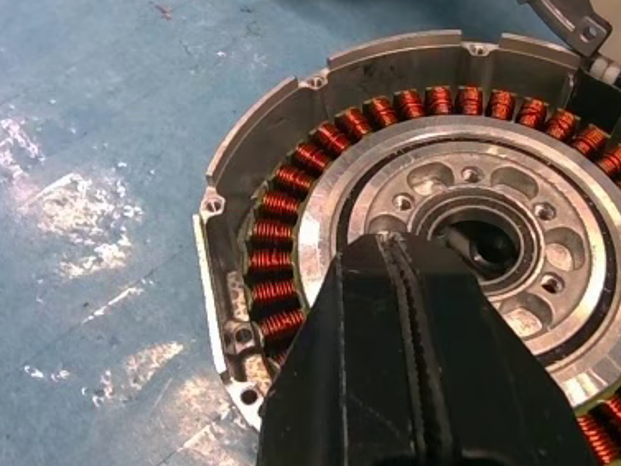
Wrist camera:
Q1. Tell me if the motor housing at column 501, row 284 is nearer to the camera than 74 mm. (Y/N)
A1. N.

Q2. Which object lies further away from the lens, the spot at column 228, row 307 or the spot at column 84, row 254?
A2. spot at column 84, row 254

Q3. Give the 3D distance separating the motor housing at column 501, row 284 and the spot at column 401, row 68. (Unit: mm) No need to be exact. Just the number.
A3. 52

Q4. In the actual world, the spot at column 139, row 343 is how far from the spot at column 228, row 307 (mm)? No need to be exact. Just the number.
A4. 35

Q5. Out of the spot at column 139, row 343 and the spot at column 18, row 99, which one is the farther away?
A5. spot at column 18, row 99

